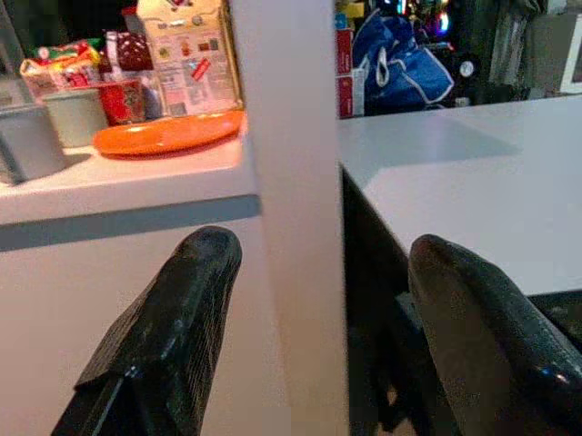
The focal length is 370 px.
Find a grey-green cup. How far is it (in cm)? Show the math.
Pixel: (75, 113)
Edge pixels: (69, 91), (87, 144)
Apparent span = √((87 − 69)² + (144 − 91)²) = 56 px
Actual span ≈ 8.0 cm
Depth = focal length × actual span / apparent span = 370 × 8.0 / 56 = 52.9 cm
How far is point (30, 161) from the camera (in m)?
0.419
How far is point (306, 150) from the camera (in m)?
0.388
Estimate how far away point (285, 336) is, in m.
0.515
